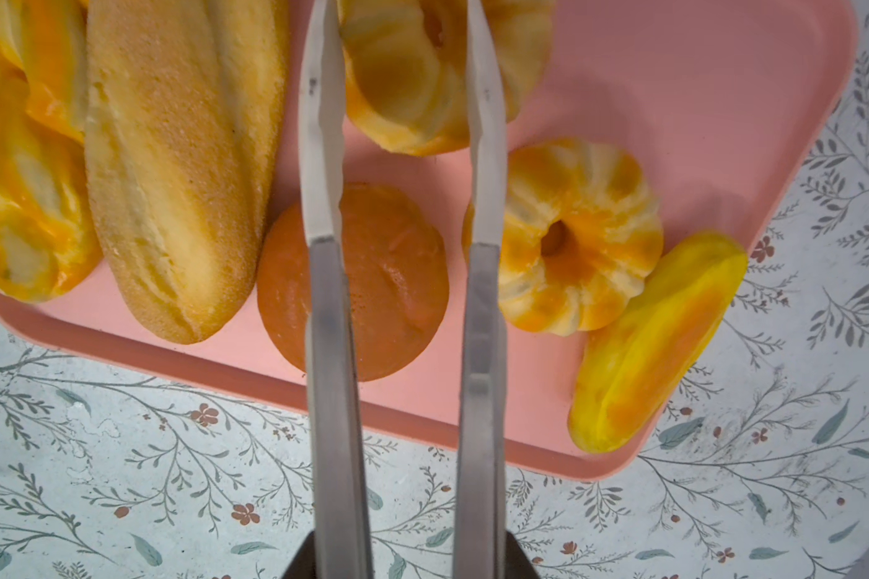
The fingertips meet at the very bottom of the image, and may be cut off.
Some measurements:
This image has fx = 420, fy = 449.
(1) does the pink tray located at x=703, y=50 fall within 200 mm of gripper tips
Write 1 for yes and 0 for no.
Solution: 0
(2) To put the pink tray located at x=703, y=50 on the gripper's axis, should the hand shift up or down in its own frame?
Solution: up
